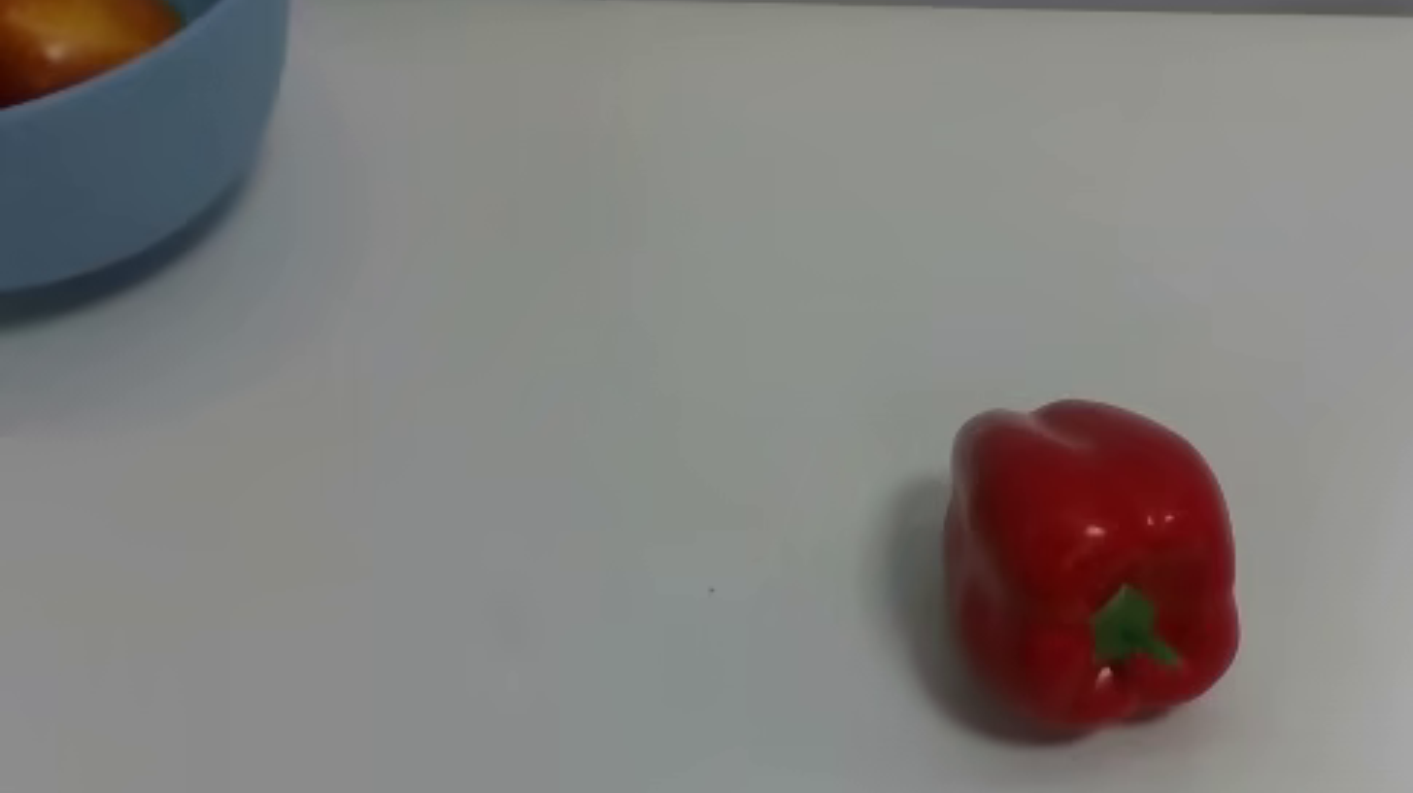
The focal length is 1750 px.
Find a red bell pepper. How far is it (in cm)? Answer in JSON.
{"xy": [1093, 569], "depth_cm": 42.0}
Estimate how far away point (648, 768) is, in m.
0.445
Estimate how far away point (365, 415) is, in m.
0.520
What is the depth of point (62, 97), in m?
0.457
